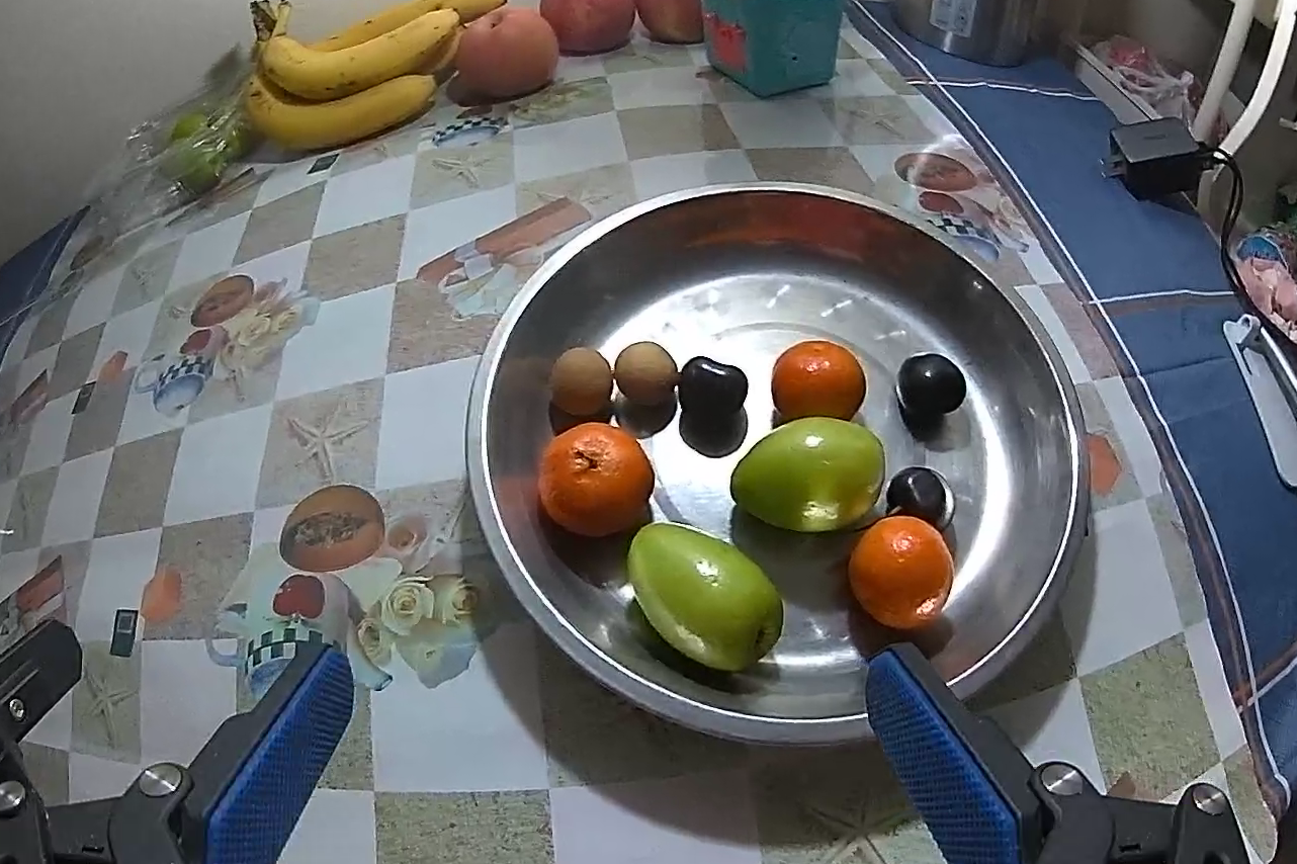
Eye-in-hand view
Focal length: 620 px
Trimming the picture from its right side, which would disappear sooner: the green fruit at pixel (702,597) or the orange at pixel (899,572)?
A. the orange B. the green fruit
A

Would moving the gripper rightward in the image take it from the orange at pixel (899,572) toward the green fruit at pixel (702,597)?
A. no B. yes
A

